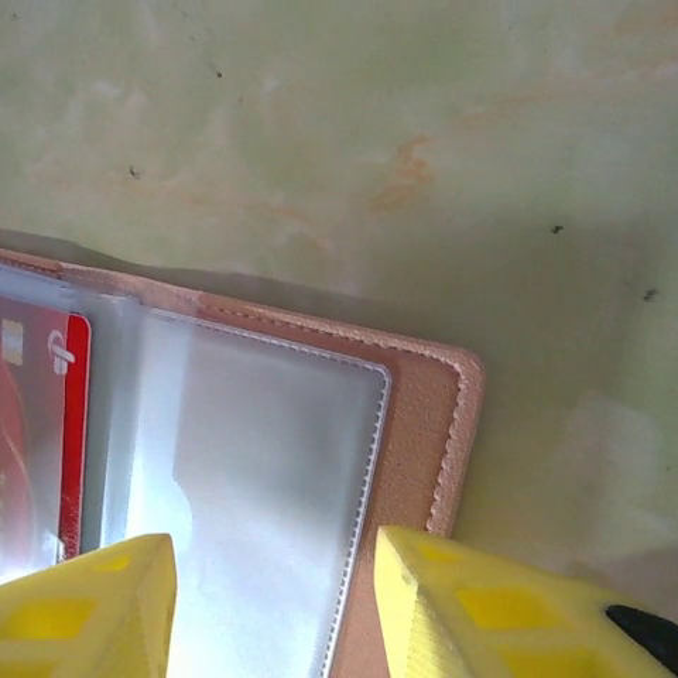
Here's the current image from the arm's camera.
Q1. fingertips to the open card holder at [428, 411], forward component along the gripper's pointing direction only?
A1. 1.8 cm.

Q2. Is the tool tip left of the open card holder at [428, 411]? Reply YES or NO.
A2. YES

